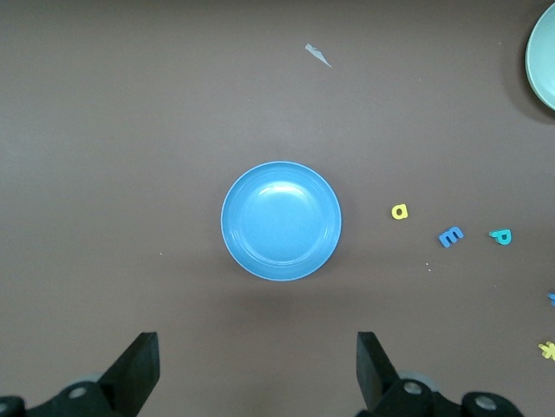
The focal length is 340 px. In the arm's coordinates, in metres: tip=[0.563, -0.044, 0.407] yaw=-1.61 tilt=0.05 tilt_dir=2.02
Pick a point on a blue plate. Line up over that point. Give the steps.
Blue plate: pixel (282, 222)
Spot straight below the gripper: (284, 222)
Error right in the picture ≈ -0.005 m
Error up in the picture ≈ -0.001 m
Picture right, in the arm's axes = (cos(yaw), sin(yaw)) = (cos(-1.61), sin(-1.61)) = (-0.039, -0.999)
Picture up, in the arm's axes = (-sin(yaw), cos(yaw)) = (0.999, -0.039)
Move = error right · picture right + error up · picture up = -0.005 · (-0.039, -0.999) + (-0.001) · (0.999, -0.039) = (-0.001, 0.005) m
Goal = tip + move = (0.563, -0.044) + (-0.001, 0.005) = (0.562, -0.039) m
Distance to move = √((-0.001)² + 0.005²) = 0.005 m
Already lined up (within 0.02 m)? 0.005 < 0.02, so yes
